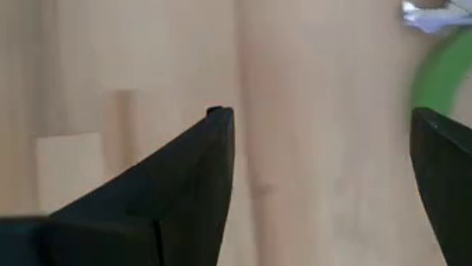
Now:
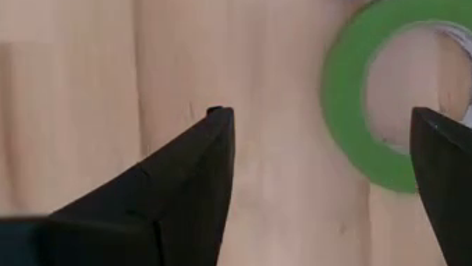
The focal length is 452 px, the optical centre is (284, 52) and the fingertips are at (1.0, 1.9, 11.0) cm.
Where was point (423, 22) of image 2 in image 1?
out of view
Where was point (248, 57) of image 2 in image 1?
[342, 93]
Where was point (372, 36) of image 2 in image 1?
[455, 68]
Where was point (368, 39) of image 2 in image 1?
[452, 71]
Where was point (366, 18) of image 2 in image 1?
[447, 52]
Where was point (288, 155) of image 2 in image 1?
[382, 181]
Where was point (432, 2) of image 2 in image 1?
out of view
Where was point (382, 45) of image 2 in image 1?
[465, 75]
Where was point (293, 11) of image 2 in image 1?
[381, 49]
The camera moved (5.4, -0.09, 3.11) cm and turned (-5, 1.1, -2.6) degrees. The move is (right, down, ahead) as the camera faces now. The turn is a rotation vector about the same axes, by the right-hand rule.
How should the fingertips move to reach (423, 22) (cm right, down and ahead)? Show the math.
In image 1: out of view, so can't triangulate
Depth ≈ 25.9 cm
Right of the camera = (x - centre x) · depth / focal length = (423 - 284) · 25.9 / 452 = 8.0 cm
Down from the camera = (y - centre y) · depth / focal length = (22 - 52) · 25.9 / 452 = -1.7 cm
Offset = (right, down, depth) - fingertips = (8.0, -1.7, 25.9) - (1.0, 1.9, 11.0) = (7.0, -3.6, 14.9) cm
Between the fingers? no
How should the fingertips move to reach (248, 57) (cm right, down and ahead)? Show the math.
In image 1: (342, 93)
Lens distortion: small
Without the rotation = (342, 93) rotated by (5, -1.1, 2.6) degrees = (332, 56)
Parallax in x = 332 - 248 = 84 px
Pixels from centre = 332 - 284 = 48 px
Depth = (focal length · move right - pixels from centre · move ahead) / parallax = (452 · 5.4 - 48 · 3.11) / 84 = (2440.8 - 149.28) / 84 = 2291.52 / 84 = 27.3 cm
Right of the camera = (x - centre x) · depth / focal length = (248 - 284) · 27.3 / 452 = -2.2 cm
Down from the camera = (y - centre y) · depth / focal length = (57 - 52) · 27.3 / 452 = 0.3 cm
Offset = (right, down, depth) - fingertips = (-2.2, 0.3, 27.3) - (1.0, 1.9, 11.0) = (-3.2, -1.6, 16.3) cm
Between the fingers? no
